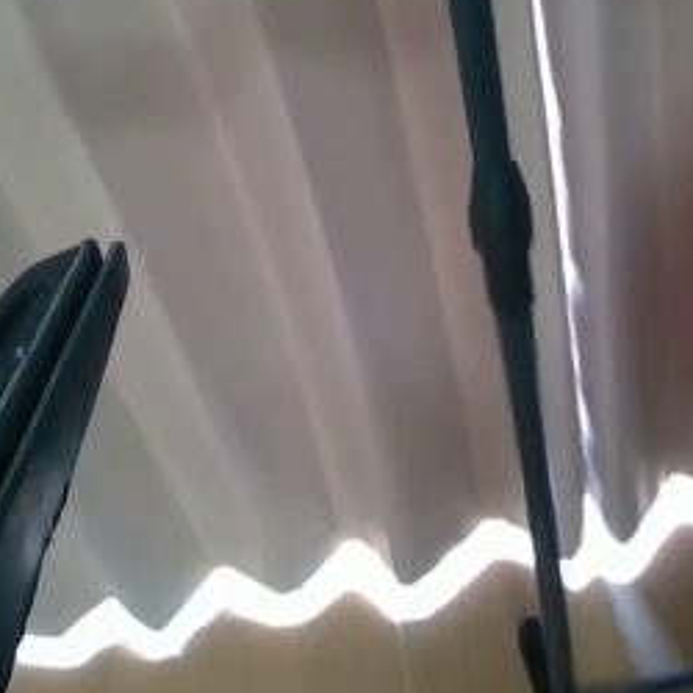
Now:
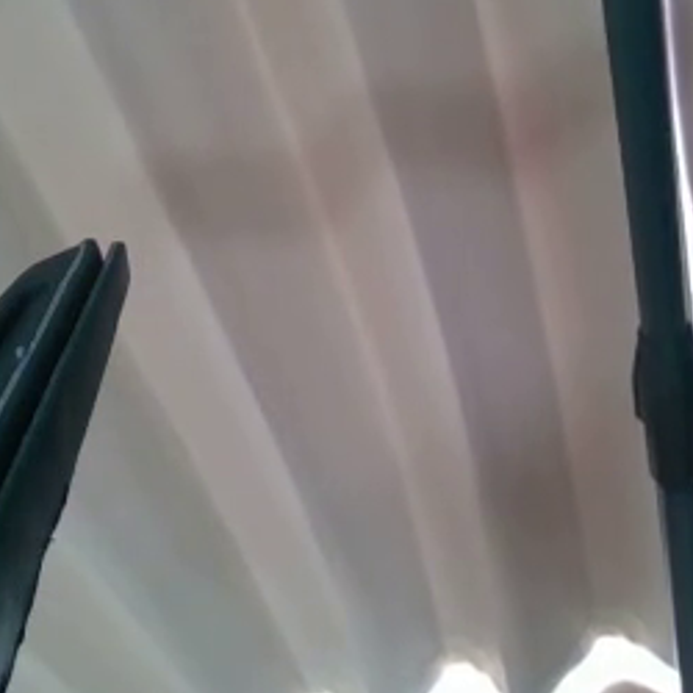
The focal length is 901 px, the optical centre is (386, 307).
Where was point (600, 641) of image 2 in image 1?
[482, 524]
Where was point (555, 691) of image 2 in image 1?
[437, 566]
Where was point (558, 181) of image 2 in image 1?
[429, 68]
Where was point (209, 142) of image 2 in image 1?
[95, 22]
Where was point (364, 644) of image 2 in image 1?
[260, 523]
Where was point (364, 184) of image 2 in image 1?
[247, 67]
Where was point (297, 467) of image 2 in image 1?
[191, 347]
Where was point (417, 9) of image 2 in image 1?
out of view
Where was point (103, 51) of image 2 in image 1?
out of view
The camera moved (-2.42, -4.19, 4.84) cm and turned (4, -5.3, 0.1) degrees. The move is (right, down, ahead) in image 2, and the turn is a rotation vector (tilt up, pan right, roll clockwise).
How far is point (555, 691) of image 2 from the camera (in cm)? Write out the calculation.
In image 1: (437, 566)
Lens distortion: small
With the camera's turn undone = (437, 566) rotated by (-4, 5.3, -0.1) degrees = (524, 638)
Shift in y = 638 - 691 = -53 px
Pixels from centre = 638 - 307 = 331 px
Depth = (focal length * move down - pixels from centre * move ahead) / shift = (901 * (-4.19) - 331 * 4.84) / (-53) = (-3775.19 - 1602.04) / (-53) = -5377.23 / (-53) = 101.5 cm
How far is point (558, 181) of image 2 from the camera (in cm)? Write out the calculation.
In image 1: (429, 68)
Lens distortion: small
With the camera's turn undone = (429, 68) rotated by (-4, 5.3, -0.1) degrees = (511, 132)
Shift in y = 132 - 181 = -49 px
Pixels from centre = 132 - 307 = -175 px
Depth = (focal length * move down - pixels from centre * move ahead) / shift = (901 * (-4.19) - (-175) * 4.84) / (-49) = (-3775.19 - (-847)) / (-49) = -2928.19 / (-49) = 59.8 cm
